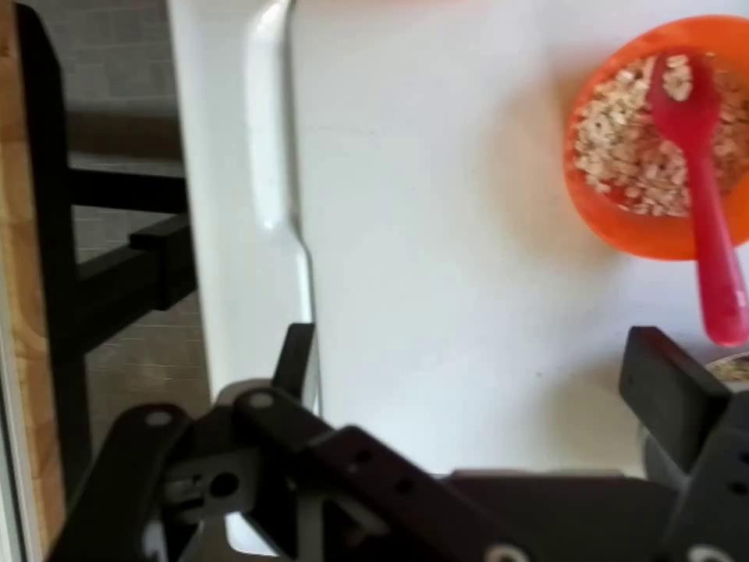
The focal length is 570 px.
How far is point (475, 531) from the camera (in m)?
0.073
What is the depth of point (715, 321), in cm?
28.2
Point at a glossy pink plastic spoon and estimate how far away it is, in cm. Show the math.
Location: (711, 211)
Endpoints: (683, 101), (722, 345)
Span in the image = √((722 − 683)² + (345 − 101)²) = 247 px
True span ≈ 13.0 cm
Distance = focal length × true span ÷ span in the image = 570 × 13.0 ÷ 247 = 30.0 cm
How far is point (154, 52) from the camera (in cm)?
126.4
